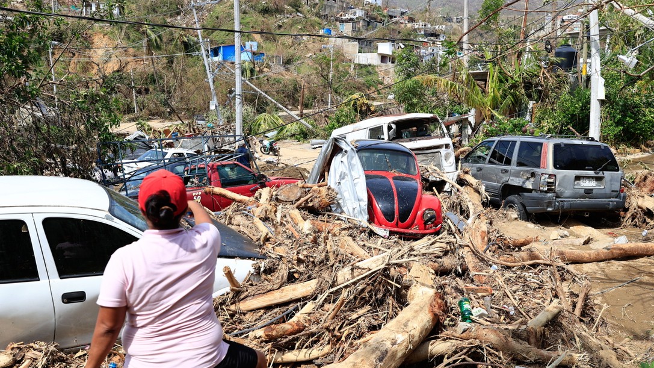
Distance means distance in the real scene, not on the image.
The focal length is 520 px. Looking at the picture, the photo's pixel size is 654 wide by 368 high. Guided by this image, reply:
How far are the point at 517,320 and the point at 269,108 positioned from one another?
121 ft

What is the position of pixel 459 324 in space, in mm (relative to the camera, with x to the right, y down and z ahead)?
(1160, 1223, 4588)

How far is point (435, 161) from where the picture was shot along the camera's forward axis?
1256 cm

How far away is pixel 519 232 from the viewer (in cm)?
947

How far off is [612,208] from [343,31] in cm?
6092

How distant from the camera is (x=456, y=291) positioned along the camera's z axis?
5.50 m

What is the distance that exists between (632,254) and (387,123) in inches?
280

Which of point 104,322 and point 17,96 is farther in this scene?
point 17,96

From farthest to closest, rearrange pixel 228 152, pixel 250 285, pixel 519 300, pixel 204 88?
1. pixel 204 88
2. pixel 228 152
3. pixel 519 300
4. pixel 250 285

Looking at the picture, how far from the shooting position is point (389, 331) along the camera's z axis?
3982mm

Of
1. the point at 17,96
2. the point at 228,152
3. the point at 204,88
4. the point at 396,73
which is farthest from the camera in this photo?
the point at 204,88

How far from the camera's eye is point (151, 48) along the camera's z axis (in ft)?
162

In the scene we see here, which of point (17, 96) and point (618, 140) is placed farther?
point (618, 140)

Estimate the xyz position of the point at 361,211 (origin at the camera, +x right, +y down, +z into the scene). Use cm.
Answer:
(53, 42, 805)

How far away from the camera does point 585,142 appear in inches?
383

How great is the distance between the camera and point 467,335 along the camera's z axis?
441 centimetres

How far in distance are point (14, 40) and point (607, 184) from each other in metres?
10.4

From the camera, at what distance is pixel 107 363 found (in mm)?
3881

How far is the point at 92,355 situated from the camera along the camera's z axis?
2240mm

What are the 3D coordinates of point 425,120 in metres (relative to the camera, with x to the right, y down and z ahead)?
(2.60, -1.69, 13.88)

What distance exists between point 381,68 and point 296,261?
5311cm

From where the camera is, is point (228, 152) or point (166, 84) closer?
point (228, 152)

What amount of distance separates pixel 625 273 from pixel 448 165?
18.3 feet
